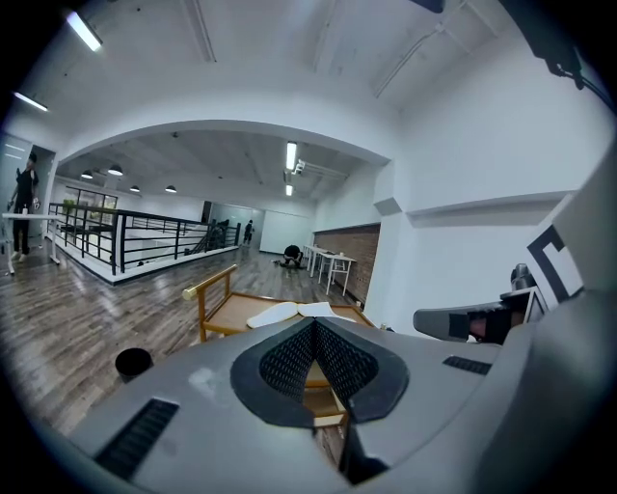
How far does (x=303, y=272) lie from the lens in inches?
164.89

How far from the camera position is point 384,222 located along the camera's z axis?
5.914 ft

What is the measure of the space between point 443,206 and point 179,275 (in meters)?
3.809

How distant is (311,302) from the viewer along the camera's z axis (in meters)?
2.261

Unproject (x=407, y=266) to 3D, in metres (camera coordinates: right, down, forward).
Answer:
(1.112, 0.235, 1.515)

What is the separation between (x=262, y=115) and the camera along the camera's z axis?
1216mm

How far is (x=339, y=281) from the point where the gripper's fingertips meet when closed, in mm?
3377

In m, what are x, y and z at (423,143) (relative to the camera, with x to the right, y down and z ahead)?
(1.264, -1.166, 1.199)

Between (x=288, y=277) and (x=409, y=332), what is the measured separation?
2.709 meters

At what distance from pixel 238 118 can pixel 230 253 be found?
4.800m

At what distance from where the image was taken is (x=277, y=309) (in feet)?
1.883

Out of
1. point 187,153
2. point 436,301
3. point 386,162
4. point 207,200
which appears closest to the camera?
point 436,301

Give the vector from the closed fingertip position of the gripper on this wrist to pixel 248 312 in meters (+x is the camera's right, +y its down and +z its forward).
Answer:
(-0.262, 0.210, 0.423)

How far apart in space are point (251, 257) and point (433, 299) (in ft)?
17.121

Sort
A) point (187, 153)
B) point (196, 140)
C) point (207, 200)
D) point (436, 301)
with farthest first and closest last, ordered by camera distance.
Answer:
point (207, 200)
point (187, 153)
point (196, 140)
point (436, 301)

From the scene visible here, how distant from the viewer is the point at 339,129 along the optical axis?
1.375m

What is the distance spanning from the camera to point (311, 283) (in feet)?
10.939

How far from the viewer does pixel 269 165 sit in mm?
4087

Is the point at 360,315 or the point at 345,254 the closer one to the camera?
the point at 360,315

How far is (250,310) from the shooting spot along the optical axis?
551mm

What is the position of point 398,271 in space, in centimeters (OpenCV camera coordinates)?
(98.4, 28.3, 149.9)

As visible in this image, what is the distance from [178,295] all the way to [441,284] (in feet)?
9.874

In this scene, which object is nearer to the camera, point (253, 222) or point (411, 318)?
point (411, 318)

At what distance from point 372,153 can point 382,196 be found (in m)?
0.526

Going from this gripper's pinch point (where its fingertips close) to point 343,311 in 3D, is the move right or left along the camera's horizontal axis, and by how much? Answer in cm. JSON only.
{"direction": "right", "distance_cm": 15.6}

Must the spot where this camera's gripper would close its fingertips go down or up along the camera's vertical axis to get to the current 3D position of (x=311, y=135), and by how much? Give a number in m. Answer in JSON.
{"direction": "up", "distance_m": 1.272}

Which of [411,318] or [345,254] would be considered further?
[345,254]
